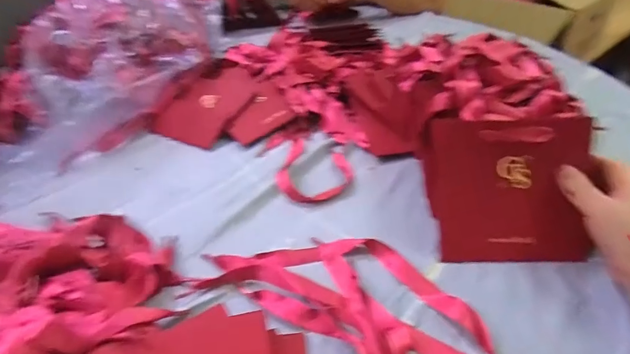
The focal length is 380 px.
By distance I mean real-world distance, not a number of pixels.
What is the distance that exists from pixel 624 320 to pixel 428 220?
0.182 meters

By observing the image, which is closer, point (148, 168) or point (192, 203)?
point (192, 203)

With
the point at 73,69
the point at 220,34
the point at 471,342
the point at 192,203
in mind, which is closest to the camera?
the point at 471,342

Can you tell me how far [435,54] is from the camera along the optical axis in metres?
0.489

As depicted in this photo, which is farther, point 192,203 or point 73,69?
point 73,69

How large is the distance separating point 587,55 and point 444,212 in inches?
58.02

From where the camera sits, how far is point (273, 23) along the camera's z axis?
1.030 metres

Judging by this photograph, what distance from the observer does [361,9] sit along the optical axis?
1040 mm

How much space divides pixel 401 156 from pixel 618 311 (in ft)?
0.893

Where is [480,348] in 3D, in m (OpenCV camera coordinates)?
(0.135, 0.139, 0.310)

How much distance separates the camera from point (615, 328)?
305 millimetres

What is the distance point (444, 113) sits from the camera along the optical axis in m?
0.396

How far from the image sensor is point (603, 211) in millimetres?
324

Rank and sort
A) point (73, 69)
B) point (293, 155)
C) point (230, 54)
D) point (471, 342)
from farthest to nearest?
point (230, 54), point (73, 69), point (293, 155), point (471, 342)

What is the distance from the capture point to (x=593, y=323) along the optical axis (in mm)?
314

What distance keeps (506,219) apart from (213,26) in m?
0.775

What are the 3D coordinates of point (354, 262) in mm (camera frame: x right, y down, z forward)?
(40, 86, 385)

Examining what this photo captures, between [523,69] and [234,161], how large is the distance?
0.383 metres

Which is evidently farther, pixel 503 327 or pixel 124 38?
pixel 124 38

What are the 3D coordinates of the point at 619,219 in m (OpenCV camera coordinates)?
(0.251, 0.035, 0.314)

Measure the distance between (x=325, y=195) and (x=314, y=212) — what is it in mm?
28

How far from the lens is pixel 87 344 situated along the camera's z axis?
0.304 metres

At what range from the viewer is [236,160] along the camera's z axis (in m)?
0.551
